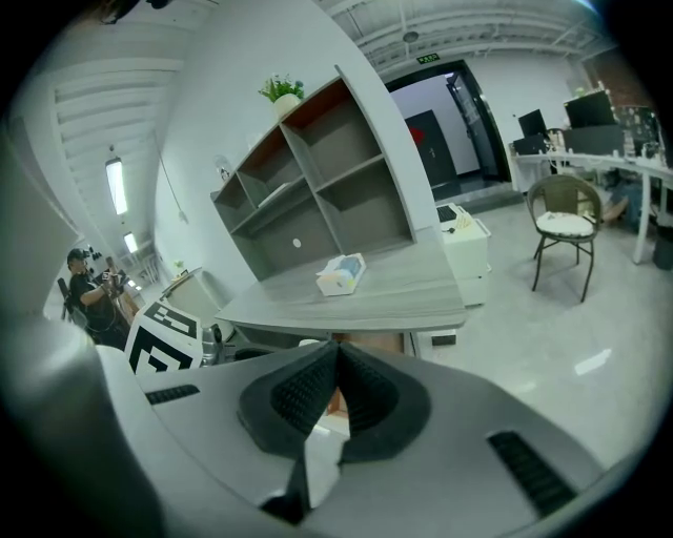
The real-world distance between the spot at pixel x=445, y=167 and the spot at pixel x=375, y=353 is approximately 4780 mm.
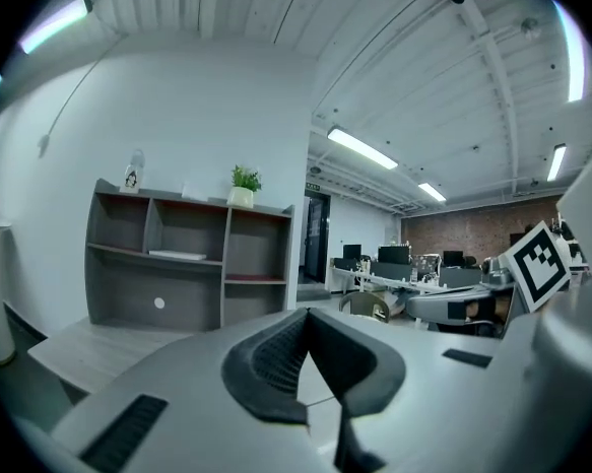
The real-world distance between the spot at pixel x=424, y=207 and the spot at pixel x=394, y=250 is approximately 2729 mm.
